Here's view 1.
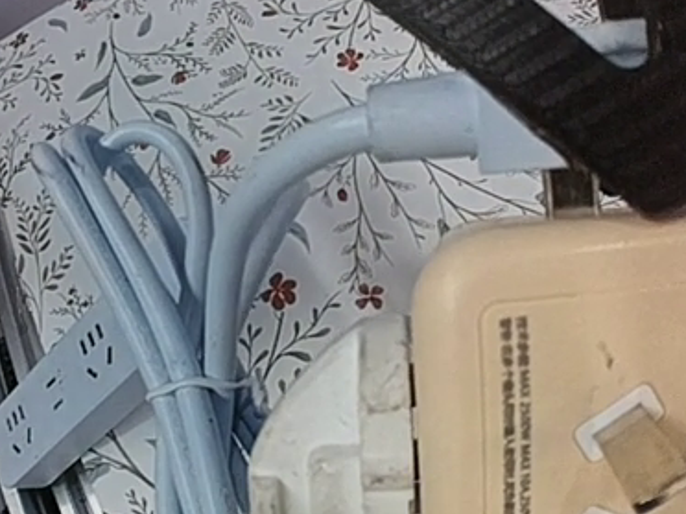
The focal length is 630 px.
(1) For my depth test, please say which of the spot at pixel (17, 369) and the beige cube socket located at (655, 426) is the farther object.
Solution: the spot at pixel (17, 369)
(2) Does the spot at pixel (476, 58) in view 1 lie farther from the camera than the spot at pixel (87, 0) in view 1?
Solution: no
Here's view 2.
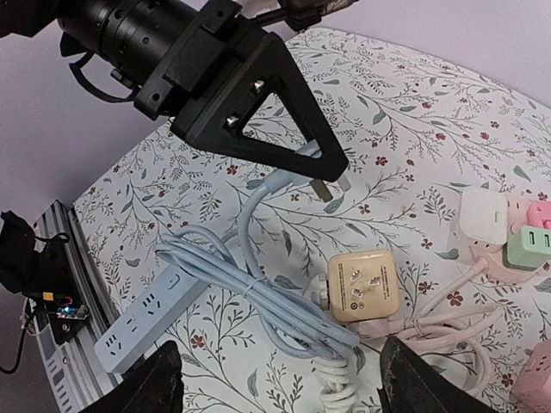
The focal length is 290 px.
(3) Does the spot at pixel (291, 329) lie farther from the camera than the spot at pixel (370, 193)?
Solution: no
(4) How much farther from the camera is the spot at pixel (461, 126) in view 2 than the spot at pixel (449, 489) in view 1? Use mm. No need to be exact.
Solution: 300 millimeters
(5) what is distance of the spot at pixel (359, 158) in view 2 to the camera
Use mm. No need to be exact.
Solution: 378 millimeters
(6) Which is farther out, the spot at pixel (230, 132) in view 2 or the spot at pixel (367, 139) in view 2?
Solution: the spot at pixel (367, 139) in view 2
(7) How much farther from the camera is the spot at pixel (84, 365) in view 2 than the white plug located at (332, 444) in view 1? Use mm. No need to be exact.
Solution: 204 millimeters
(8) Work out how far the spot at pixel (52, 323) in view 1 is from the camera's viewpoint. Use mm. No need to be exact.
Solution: 330 millimeters
